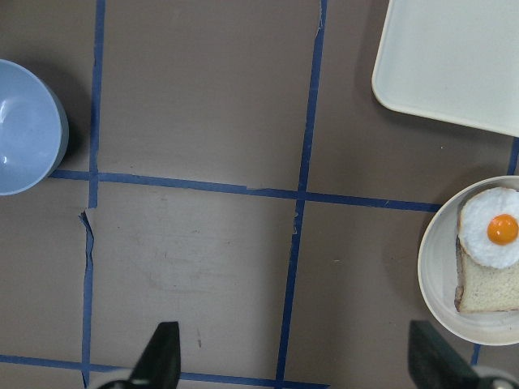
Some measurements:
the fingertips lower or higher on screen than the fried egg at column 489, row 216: lower
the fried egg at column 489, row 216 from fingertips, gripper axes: right 9.4 inches, then up 0.3 inches, then forward 10.1 inches
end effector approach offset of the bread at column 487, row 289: 10.6 inches
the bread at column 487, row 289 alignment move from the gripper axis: right 9.9 inches, then down 3.2 inches
